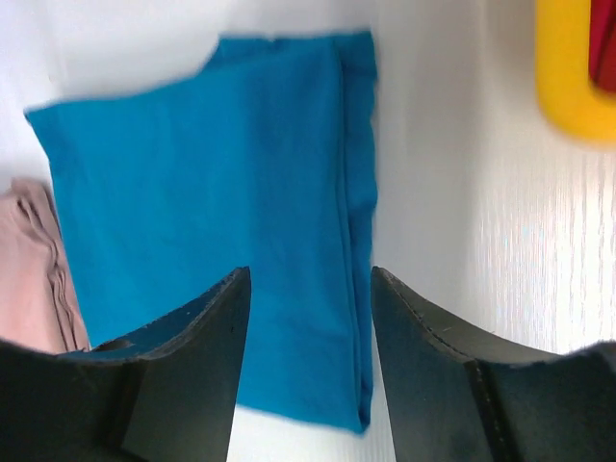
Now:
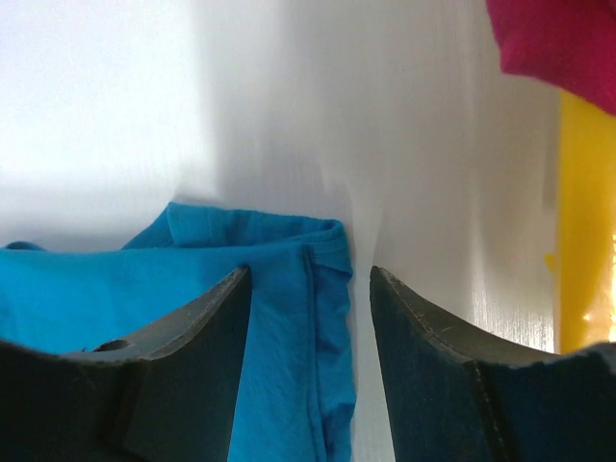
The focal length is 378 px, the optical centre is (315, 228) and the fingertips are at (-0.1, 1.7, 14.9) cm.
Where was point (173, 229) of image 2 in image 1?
[224, 49]
